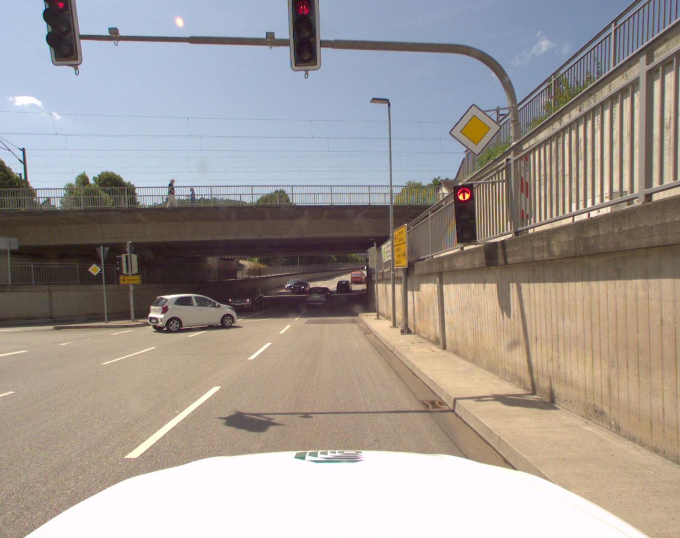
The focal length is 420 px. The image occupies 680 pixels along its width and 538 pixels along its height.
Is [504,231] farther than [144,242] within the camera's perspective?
No

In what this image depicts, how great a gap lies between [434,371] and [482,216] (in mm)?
2761

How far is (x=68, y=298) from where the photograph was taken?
80.6ft

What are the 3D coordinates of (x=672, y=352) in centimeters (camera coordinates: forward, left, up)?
(327, -254, -64)

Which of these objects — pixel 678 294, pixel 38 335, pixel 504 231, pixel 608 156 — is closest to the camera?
pixel 678 294

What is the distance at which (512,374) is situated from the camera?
241 inches

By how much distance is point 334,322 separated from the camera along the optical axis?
65.7ft

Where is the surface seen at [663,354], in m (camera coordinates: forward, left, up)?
(3.36, -2.55, -0.67)

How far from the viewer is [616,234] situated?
12.0 feet

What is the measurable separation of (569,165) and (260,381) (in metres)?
5.60

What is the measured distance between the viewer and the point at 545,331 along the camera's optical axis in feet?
16.9

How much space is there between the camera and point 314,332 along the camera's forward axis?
15489mm

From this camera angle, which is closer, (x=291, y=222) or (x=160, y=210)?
(x=160, y=210)

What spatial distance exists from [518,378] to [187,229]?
2435 centimetres

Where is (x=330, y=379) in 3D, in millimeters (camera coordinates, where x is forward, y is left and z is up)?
(7435, 187, -1983)

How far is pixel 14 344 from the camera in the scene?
13328 millimetres

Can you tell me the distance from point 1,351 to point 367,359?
1074 cm

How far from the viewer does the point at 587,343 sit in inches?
170

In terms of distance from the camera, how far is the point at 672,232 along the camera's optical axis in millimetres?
3095

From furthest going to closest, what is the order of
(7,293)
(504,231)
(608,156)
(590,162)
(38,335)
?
(7,293) > (38,335) > (504,231) > (590,162) > (608,156)

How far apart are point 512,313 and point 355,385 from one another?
267 centimetres

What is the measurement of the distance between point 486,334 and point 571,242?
3119 millimetres

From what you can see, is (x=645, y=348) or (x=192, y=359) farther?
(x=192, y=359)
